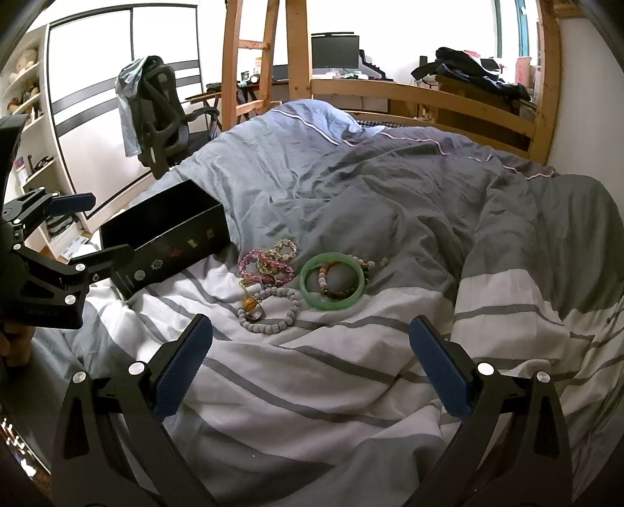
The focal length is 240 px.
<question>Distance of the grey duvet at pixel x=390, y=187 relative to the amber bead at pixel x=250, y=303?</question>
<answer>Around 293 mm, point to point.</answer>
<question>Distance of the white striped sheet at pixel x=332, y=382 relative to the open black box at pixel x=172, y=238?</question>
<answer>Around 234 mm, point to point.</answer>
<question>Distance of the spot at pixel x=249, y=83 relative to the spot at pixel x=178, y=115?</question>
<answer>Around 714 mm, point to point.</answer>
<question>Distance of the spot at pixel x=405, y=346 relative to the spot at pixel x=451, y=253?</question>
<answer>Around 158 mm, point to point.</answer>
